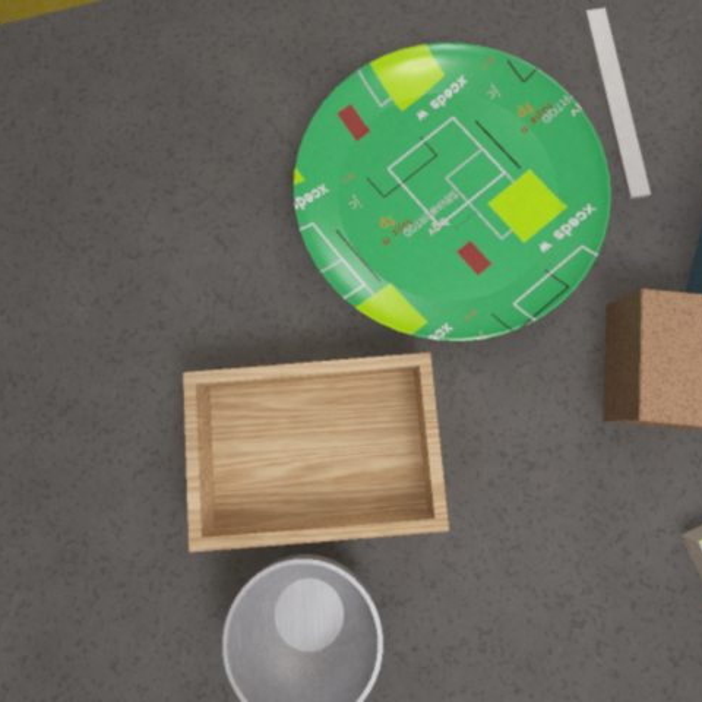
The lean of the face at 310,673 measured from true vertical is 42°.
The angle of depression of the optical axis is 82°.
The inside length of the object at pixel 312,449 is 16.2 centimetres.
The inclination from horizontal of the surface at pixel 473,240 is 0°.
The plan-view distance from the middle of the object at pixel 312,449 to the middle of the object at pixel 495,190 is 23.7 centimetres.
